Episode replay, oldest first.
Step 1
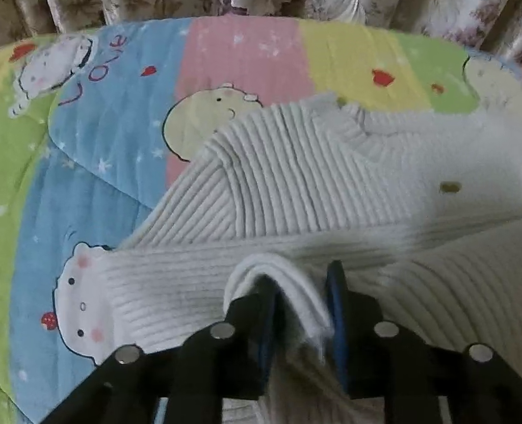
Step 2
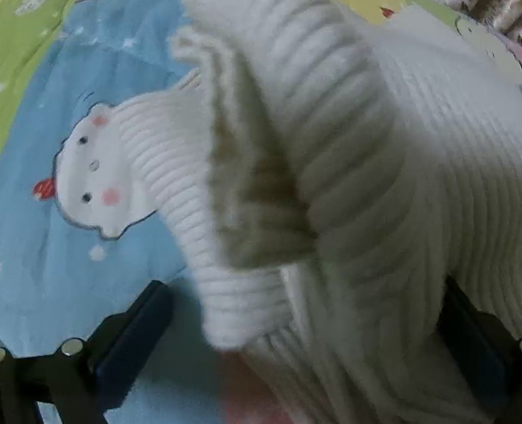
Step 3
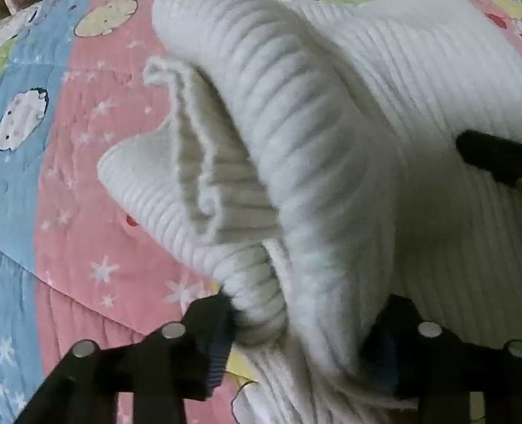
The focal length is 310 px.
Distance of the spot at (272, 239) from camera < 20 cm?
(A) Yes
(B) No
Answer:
(A)
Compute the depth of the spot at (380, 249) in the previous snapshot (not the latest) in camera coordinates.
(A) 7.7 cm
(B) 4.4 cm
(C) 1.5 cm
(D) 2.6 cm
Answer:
(A)
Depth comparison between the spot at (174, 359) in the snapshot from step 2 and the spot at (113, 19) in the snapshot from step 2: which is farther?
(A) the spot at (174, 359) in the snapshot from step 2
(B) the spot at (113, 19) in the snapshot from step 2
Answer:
(B)
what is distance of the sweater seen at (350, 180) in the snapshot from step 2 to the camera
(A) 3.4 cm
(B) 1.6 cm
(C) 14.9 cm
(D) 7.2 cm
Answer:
(D)
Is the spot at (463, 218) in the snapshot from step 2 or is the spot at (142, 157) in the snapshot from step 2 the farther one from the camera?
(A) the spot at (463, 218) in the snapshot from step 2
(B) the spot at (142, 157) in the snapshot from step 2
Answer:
(B)
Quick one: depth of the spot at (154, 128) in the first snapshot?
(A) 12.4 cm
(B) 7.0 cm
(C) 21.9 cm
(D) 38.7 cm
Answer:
(C)
